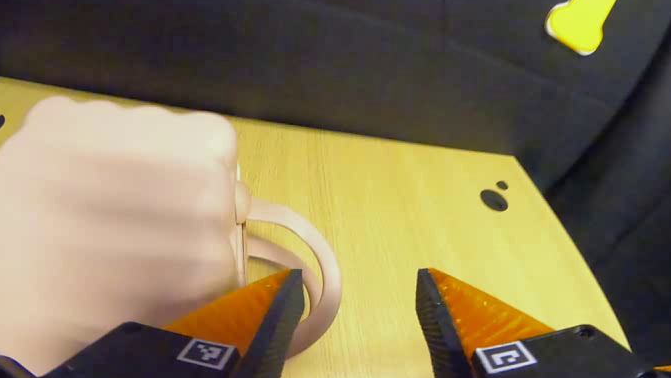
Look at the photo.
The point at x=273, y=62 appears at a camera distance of 36.4 cm.
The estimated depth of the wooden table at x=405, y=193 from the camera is 47.1 cm.
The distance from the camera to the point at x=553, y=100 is 45.6 cm.
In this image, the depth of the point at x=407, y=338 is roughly 30.8 cm.
